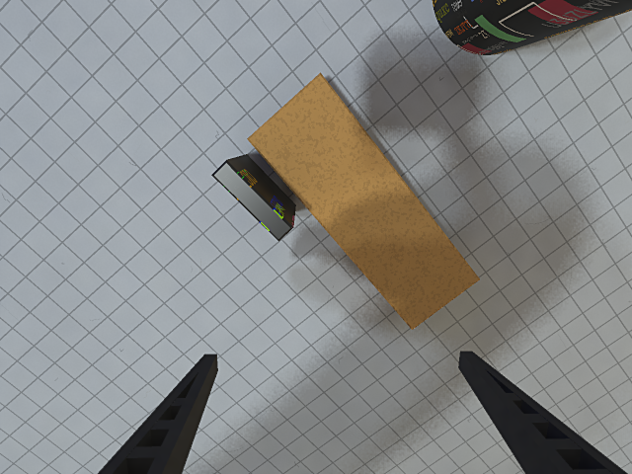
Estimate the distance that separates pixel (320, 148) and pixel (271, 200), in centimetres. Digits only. 4
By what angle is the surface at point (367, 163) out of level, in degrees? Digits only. 0
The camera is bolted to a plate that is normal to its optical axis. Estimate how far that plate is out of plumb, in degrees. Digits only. 75
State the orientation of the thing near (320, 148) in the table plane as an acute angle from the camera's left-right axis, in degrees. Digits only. 50
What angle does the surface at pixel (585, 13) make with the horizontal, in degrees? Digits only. 88
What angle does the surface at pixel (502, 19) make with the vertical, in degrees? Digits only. 3
